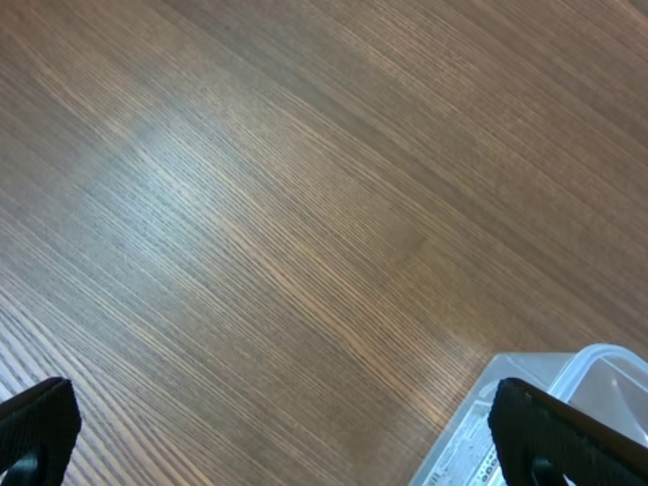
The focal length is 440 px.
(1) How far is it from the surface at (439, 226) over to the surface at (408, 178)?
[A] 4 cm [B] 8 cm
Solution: [A] 4 cm
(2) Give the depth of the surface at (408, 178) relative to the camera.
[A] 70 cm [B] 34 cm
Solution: [B] 34 cm
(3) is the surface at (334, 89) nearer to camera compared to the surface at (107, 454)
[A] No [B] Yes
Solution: [A] No
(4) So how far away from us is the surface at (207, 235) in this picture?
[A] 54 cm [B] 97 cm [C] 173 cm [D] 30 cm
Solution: [D] 30 cm
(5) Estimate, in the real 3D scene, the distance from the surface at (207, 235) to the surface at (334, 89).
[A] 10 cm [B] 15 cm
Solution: [B] 15 cm
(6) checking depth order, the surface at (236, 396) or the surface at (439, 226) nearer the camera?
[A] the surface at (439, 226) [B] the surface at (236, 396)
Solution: [B] the surface at (236, 396)
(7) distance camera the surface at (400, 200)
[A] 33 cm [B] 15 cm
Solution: [A] 33 cm
